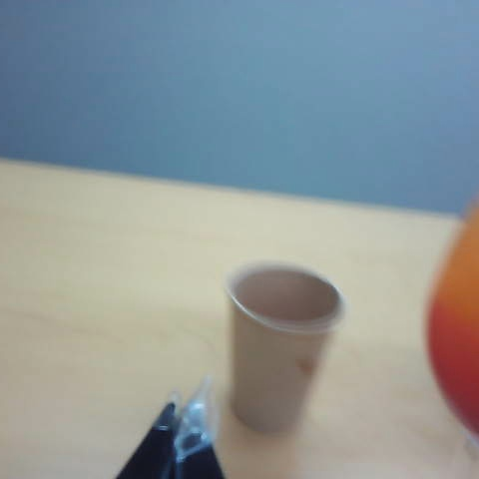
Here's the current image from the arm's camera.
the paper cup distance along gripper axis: 13.5 cm
